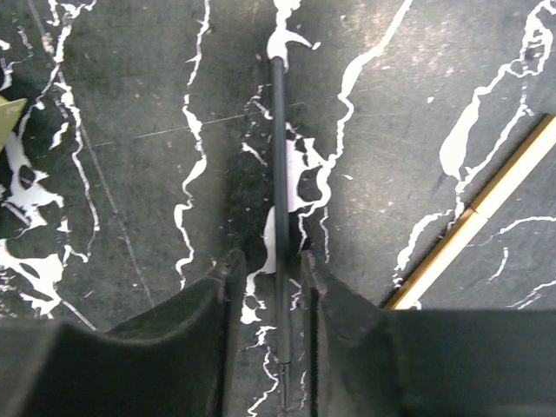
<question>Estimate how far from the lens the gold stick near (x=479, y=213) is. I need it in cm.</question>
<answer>13.8cm, roughly.</answer>
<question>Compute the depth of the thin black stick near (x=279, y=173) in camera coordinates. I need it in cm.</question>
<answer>Somewhere near 13.7cm.</answer>
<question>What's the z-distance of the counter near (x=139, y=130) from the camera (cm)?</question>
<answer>Depth: 13.5cm.</answer>
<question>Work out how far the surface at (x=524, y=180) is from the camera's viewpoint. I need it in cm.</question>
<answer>I'd estimate 13.4cm.</answer>
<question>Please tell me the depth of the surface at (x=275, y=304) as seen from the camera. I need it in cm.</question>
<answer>I'd estimate 16.2cm.</answer>
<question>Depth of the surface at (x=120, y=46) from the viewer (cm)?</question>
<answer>I'd say 12.4cm.</answer>
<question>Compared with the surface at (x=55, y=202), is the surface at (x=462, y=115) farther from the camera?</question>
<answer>no</answer>
